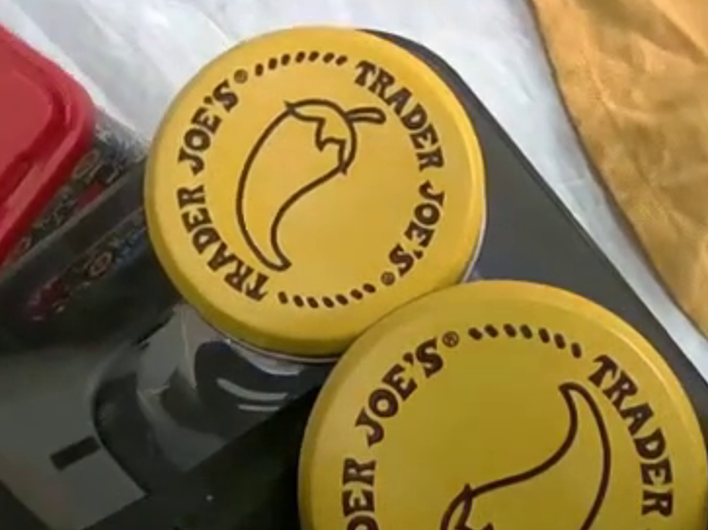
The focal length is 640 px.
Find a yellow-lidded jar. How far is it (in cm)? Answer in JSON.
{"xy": [506, 458], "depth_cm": 7.8}
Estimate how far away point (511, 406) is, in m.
0.079
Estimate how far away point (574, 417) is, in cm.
7.8
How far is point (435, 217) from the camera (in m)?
0.089
